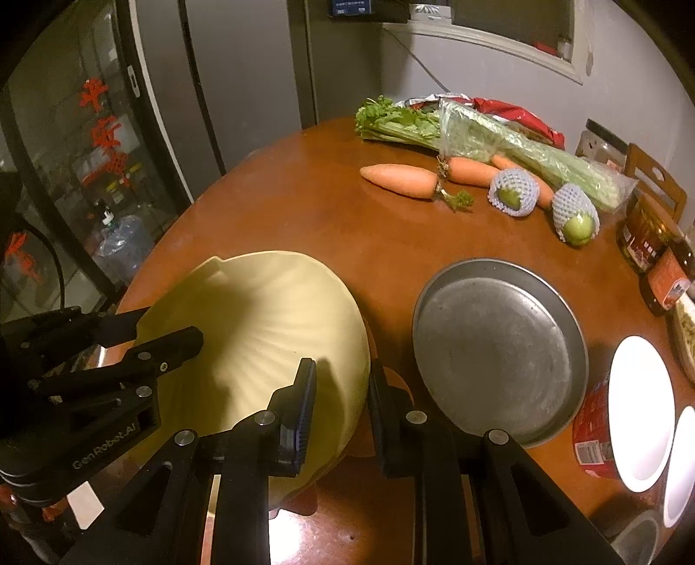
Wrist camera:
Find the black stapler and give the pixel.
no black stapler in view
What's the distance from my viewpoint to the point at (192, 402)? I need it in cm. Leave out the unit.
13.3
I want to know how far the point at (159, 352) is from the camera. I need it in cm. Leave out the unit.
11.3
